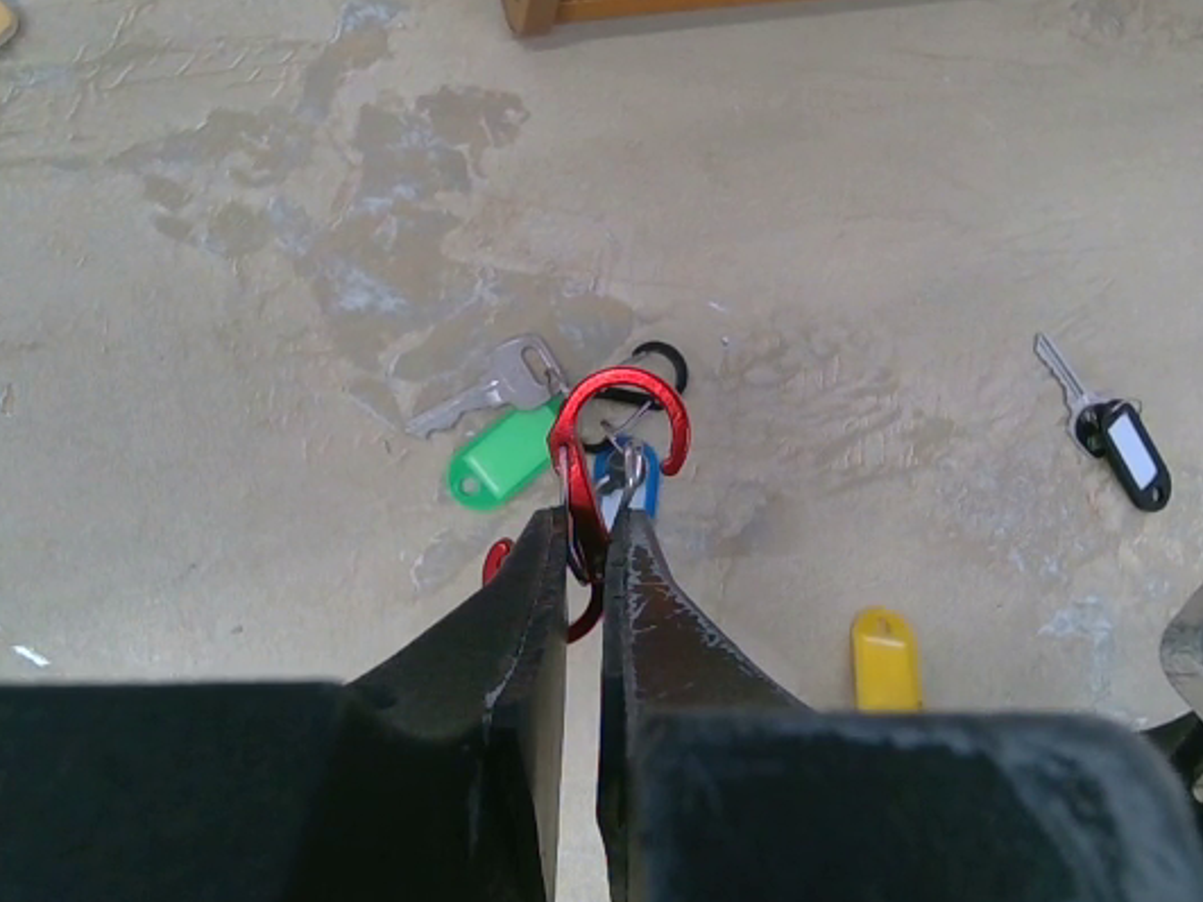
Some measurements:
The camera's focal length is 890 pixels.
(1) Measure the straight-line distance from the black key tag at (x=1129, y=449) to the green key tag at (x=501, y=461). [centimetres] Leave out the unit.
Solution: 24.3
